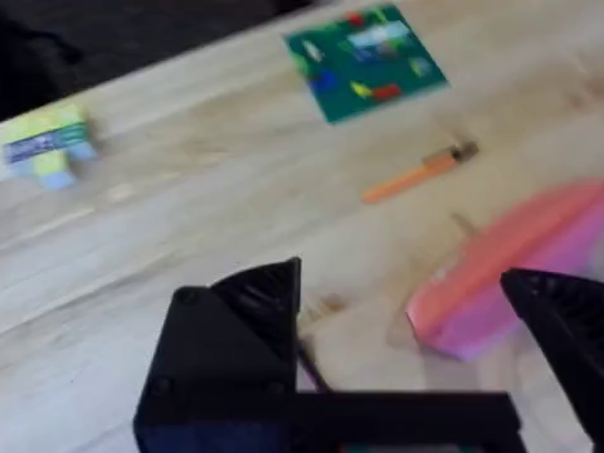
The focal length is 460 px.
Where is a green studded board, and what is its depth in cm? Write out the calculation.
Position in the image: (368, 64)
Endpoints: (308, 80), (420, 41)
Span in the image = √((420 - 308)² + (80 - 41)²) = 119 px
Actual span ≈ 14.9 cm
Depth = focal length × actual span / span in the image = 460 × 14.9 / 119 = 57.6 cm
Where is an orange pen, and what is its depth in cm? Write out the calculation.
Position in the image: (439, 162)
Endpoints: (362, 197), (475, 147)
Span in the image = √((475 - 362)² + (197 - 147)²) = 124 px
Actual span ≈ 14.1 cm
Depth = focal length × actual span / span in the image = 460 × 14.1 / 124 = 52.3 cm
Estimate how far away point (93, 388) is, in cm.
43.5
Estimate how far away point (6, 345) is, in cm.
45.5
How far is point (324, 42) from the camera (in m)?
0.576
